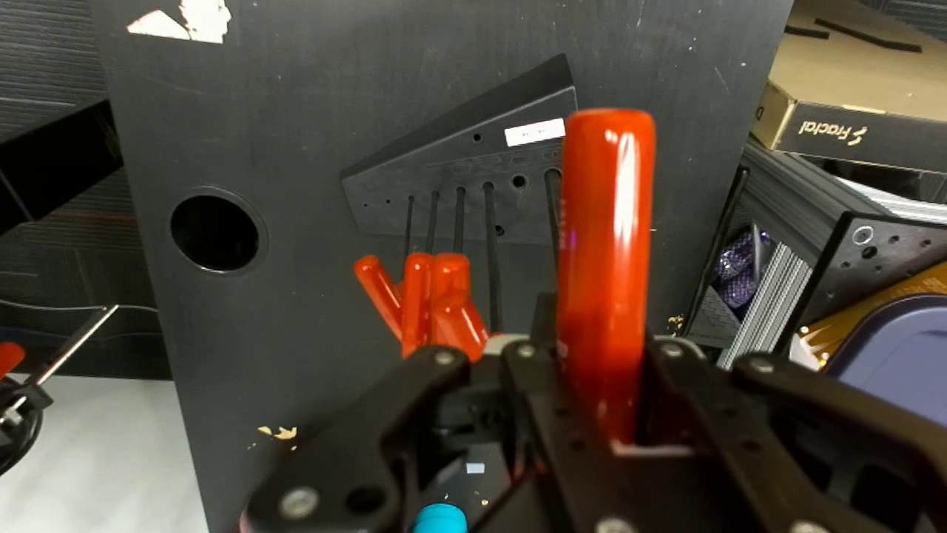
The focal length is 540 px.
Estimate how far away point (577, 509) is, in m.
0.072
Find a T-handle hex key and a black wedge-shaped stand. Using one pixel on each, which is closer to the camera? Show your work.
T-handle hex key: pixel (607, 237), depth ≈ 12.2 cm
Black wedge-shaped stand: pixel (429, 169), depth ≈ 41.2 cm
Comparison: 12.2 < 41.2
Closer: T-handle hex key
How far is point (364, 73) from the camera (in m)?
0.401
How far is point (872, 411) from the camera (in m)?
0.104
